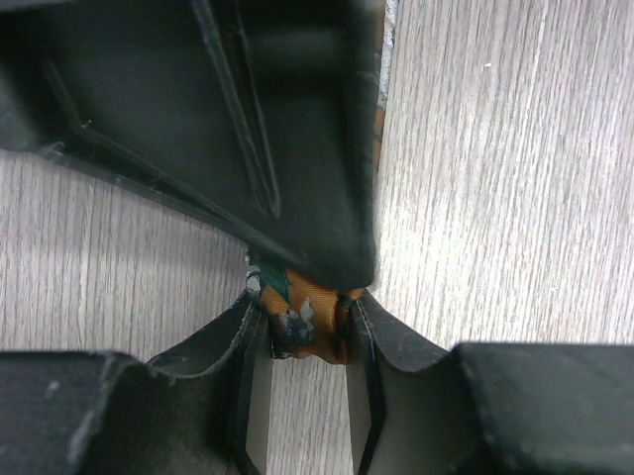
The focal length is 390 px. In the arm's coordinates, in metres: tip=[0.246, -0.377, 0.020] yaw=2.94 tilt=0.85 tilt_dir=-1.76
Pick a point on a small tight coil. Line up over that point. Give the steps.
Small tight coil: at (302, 319)
Spot straight below the gripper: (309, 287)
Offset right in the picture ≈ 0.000 m
Offset up in the picture ≈ -0.003 m
Picture right, in the arm's axes = (cos(yaw), sin(yaw)) = (cos(2.94), sin(2.94)) = (-0.980, 0.200)
Picture up, in the arm's axes = (-sin(yaw), cos(yaw)) = (-0.200, -0.980)
Move = offset right × picture right + offset up × picture up = 0.000 × (-0.980, 0.200) + (-0.003) × (-0.200, -0.980) = (0.001, 0.003) m
New position = tip + move = (0.246, -0.377) + (0.001, 0.003) = (0.247, -0.374) m
Length of the move = √(0.001² + 0.003²) = 0.003 m
Lined up to begin with (within 0.02 m)? 0.003 < 0.02, so yes
